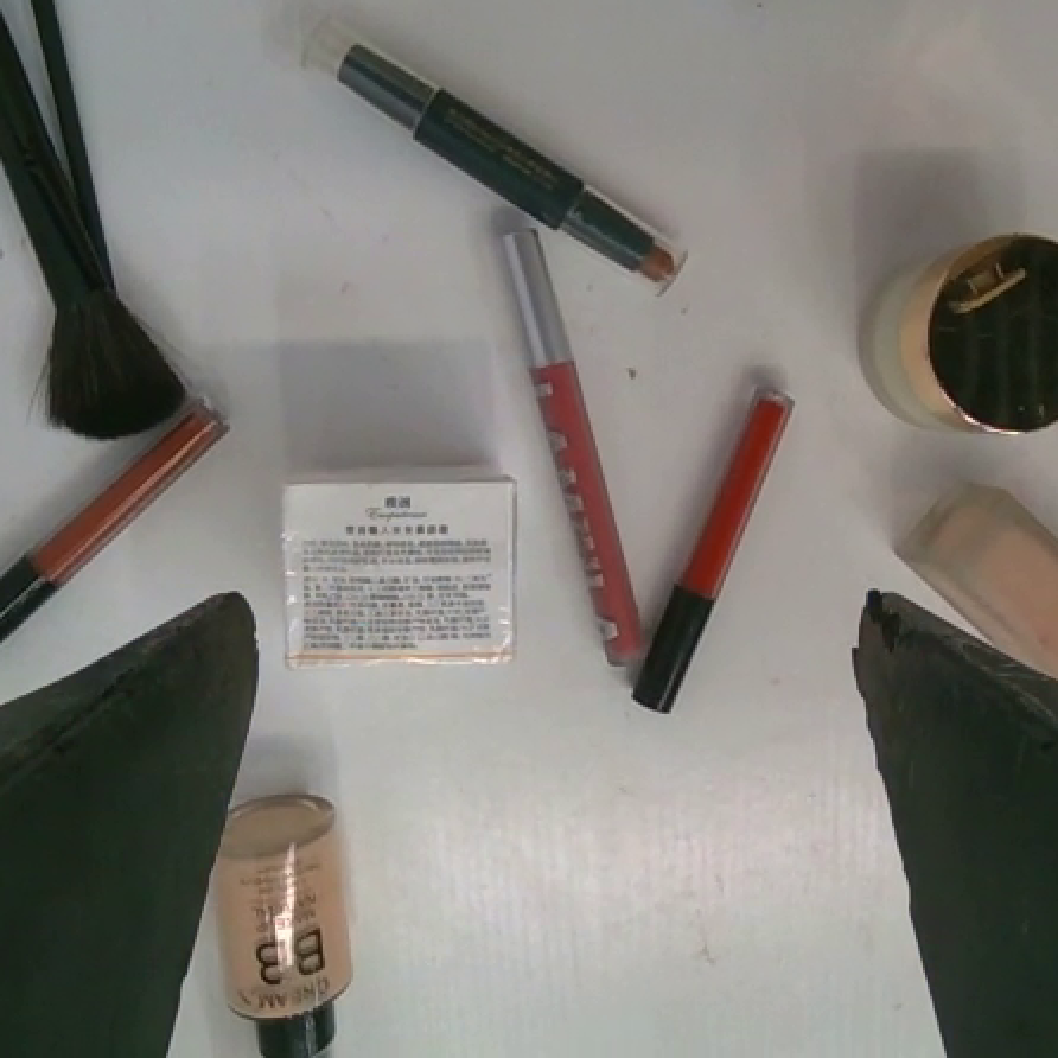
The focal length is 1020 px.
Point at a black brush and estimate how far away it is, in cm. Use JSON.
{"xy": [117, 392], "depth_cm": 28.0}
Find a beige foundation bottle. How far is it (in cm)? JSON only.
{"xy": [276, 881], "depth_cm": 27.9}
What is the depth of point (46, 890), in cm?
9.0
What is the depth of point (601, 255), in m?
0.304
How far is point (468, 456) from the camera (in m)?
0.309
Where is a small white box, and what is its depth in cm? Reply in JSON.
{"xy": [394, 542], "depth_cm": 25.3}
